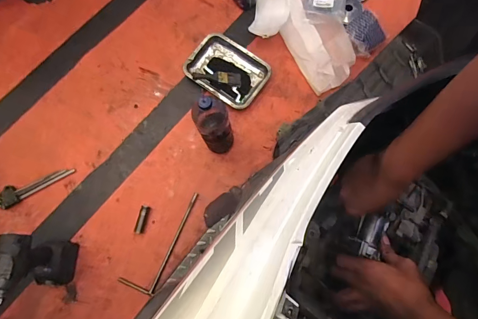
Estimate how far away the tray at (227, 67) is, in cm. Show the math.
Edge pixels: (194, 50), (259, 94)
Physical size ≈ 25.6 cm
Apparent size = √((259 - 194)² + (94 - 50)²) = 78 px
Focal length ≈ 330 px
Depth = focal length · physical size / apparent size = 330 · 25.6 / 78 = 108.3 cm
